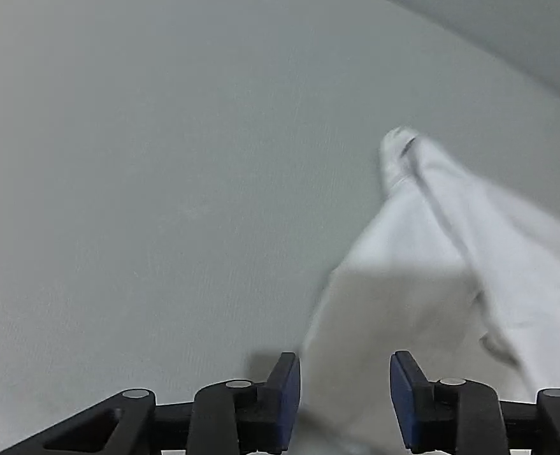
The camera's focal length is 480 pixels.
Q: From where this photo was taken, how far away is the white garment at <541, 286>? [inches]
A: It's roughly 12.3 inches from the lens.
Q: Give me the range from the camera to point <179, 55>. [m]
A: Approximately 0.322 meters.
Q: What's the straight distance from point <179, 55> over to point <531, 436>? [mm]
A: It's about 319 millimeters.
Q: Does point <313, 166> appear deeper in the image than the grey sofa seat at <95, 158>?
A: yes
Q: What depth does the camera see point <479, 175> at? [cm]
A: It's 37.1 centimeters away.
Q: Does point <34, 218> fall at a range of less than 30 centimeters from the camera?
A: yes
